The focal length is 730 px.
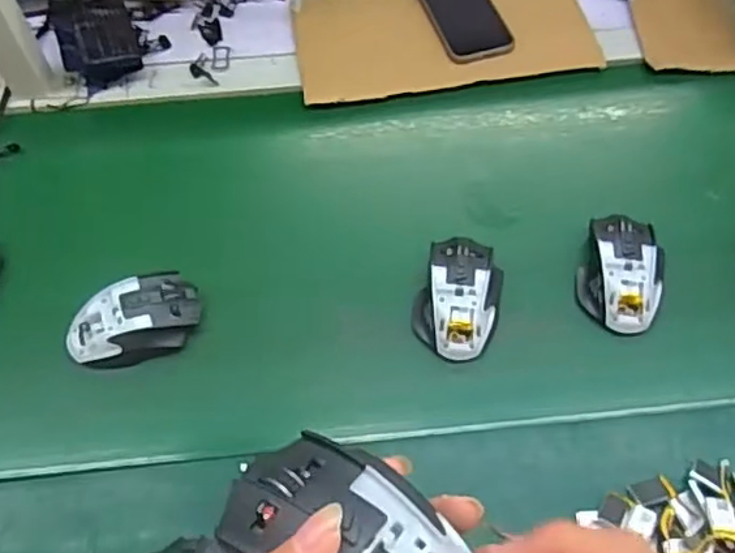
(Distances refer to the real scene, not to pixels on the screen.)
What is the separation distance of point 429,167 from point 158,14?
0.39 m

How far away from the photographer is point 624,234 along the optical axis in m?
0.69

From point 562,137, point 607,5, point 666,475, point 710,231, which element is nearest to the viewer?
point 666,475

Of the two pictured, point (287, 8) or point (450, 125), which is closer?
point (450, 125)

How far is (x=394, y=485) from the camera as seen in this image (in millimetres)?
297

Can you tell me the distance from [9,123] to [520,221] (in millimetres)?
557

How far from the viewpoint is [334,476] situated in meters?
0.30

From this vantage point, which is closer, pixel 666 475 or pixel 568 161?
pixel 666 475

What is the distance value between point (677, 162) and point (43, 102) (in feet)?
2.27

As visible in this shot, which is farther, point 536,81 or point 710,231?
point 536,81

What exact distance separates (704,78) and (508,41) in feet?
0.75

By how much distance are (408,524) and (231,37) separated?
0.70 m

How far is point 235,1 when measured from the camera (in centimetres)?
88.6

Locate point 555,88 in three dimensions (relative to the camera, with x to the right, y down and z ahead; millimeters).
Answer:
(212, -212, 815)

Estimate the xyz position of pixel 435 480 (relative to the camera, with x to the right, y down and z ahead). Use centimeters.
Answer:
(5.6, 16.7, 61.1)

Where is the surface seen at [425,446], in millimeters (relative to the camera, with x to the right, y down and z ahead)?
(48, 141, 617)

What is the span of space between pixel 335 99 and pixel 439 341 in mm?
312

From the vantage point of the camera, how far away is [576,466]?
23.81 inches

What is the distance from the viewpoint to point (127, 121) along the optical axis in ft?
2.66

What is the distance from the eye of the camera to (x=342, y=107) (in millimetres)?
809

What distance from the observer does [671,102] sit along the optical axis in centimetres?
82.0

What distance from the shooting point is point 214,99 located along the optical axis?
0.81 metres

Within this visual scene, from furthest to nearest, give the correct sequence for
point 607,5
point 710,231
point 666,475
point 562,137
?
point 607,5 > point 562,137 > point 710,231 > point 666,475
